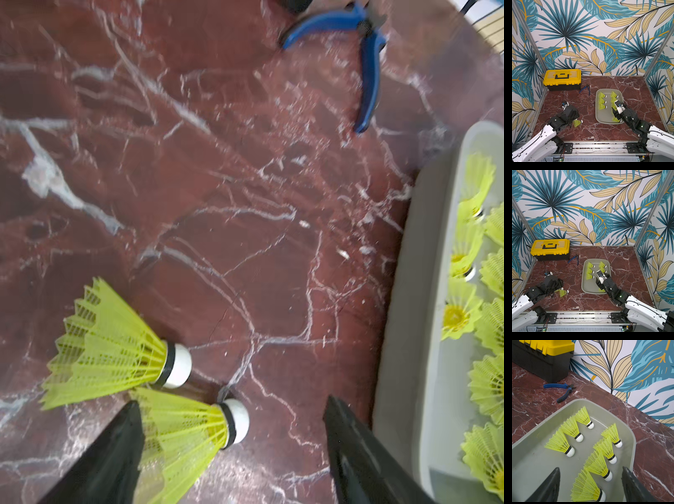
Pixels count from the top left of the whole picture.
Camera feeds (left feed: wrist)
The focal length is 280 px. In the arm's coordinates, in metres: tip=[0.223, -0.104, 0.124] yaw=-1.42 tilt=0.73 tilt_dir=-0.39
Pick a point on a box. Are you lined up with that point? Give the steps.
Box: at (399, 350)
Where the gripper would land if lowered straight down: (173, 358)
Offset right in the picture: about 0.192 m
Offset up in the picture: about -0.010 m (measured parallel to the ground, though from here the point appears above the landing spot)
Picture right, in the arm's axes = (cos(yaw), sin(yaw)) = (cos(-1.42), sin(-1.42)) = (0.150, -0.989)
Picture up, in the arm's axes = (-sin(yaw), cos(yaw)) = (0.989, 0.150)
Move = offset right * picture right + offset up * picture up = 0.192 * (0.150, -0.989) + (-0.010) * (0.989, 0.150) = (0.019, -0.191) m
Target = tip + move = (0.223, -0.104) + (0.019, -0.191) = (0.242, -0.295) m
Distance to move = sqrt(0.019^2 + (-0.191)^2) = 0.192 m
Lined up (within 0.02 m)? 0.192 >= 0.02, so no
